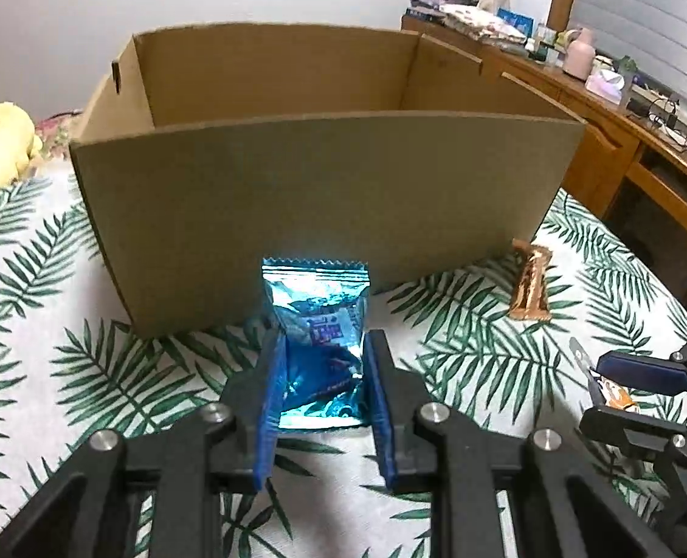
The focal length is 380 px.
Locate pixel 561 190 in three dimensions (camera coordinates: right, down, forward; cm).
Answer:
(27.0, -10.2, 39.5)

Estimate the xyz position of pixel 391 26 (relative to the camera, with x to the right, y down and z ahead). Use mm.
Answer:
(309, -1505, 1862)

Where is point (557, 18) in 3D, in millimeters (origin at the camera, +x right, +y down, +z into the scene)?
(1120, -1284, 1322)

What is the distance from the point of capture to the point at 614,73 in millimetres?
1038

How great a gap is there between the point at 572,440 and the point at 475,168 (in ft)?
0.570

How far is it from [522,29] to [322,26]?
179.9cm

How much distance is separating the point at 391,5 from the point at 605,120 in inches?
56.56

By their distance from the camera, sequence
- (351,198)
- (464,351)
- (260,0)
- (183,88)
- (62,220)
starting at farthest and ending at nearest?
(260,0) → (183,88) → (62,220) → (464,351) → (351,198)

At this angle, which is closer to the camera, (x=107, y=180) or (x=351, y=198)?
(x=107, y=180)

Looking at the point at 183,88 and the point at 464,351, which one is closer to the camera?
the point at 464,351

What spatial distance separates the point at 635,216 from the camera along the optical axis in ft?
3.941

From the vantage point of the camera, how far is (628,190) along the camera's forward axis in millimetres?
1097

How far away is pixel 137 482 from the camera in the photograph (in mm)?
64

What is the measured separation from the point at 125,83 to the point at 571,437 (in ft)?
1.209

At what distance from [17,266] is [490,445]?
309mm

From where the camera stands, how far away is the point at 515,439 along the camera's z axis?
0.077 metres

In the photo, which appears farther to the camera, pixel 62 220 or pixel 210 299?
pixel 62 220

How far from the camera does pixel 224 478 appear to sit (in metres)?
0.069

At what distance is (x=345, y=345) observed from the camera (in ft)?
0.399

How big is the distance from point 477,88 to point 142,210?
306 millimetres

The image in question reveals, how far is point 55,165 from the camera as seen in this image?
0.706m

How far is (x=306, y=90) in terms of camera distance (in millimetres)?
348

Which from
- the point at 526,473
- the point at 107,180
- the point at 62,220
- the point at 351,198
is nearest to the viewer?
the point at 526,473
